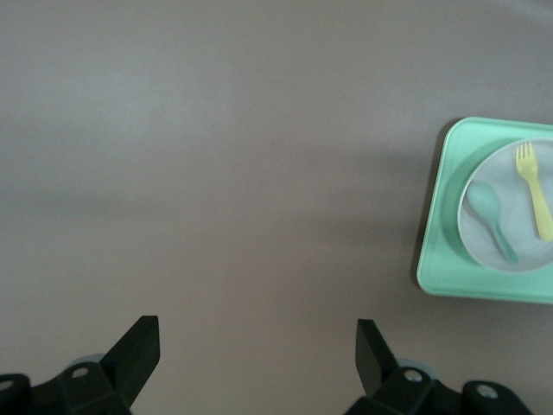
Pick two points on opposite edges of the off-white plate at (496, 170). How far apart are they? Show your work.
True span ≈ 18.4 cm
Opposite edges: (505, 146), (505, 271)
Span in pixels = 271 - 146 = 125 px
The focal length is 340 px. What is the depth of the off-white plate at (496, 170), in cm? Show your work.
Distance = focal length · true span / span in pixels = 340 · 18.4 / 125 = 50.0 cm
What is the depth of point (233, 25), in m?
0.434
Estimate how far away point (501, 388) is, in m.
0.095
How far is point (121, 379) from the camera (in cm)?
11.6
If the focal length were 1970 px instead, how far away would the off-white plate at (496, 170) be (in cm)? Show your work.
Distance = focal length · true span / span in pixels = 1970 · 18.4 / 125 = 290.0 cm
